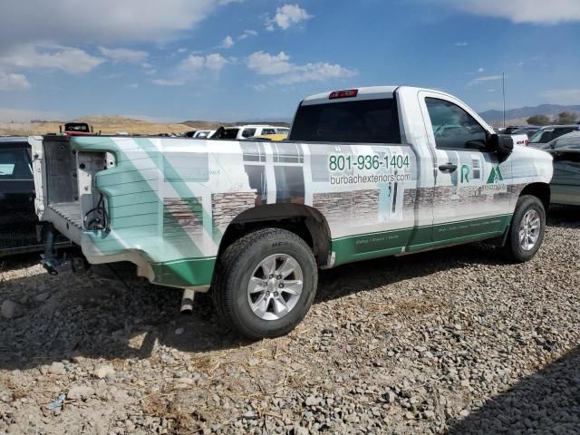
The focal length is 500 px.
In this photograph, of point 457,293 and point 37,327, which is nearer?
point 37,327

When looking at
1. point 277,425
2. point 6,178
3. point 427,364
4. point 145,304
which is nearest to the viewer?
point 277,425

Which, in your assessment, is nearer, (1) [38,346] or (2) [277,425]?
(2) [277,425]

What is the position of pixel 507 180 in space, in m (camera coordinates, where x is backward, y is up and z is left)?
(-5.61, 0.42, -2.46)

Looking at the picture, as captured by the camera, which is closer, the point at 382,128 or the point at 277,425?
the point at 277,425

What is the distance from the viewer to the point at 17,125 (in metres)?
51.2

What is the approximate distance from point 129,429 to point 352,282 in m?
2.94

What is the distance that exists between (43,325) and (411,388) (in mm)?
2950

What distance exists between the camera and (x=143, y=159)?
3035 mm

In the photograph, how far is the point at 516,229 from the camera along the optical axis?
5.86m

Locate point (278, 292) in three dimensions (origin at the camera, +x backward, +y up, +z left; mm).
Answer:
(-3836, -579, 88)

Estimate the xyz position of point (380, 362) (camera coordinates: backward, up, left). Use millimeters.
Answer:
(-3555, -1036, -647)

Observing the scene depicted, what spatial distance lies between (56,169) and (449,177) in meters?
3.54

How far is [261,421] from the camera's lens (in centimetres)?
288

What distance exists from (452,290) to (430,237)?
0.64m

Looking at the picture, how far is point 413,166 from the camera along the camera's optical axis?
452cm

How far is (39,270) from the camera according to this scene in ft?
18.8

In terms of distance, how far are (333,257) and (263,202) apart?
936 mm

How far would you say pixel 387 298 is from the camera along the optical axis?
15.7ft

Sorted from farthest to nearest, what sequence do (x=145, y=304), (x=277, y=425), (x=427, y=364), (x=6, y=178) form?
(x=6, y=178)
(x=145, y=304)
(x=427, y=364)
(x=277, y=425)

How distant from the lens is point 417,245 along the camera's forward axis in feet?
15.7

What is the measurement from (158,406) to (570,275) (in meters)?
4.74

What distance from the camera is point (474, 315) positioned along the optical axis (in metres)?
4.37
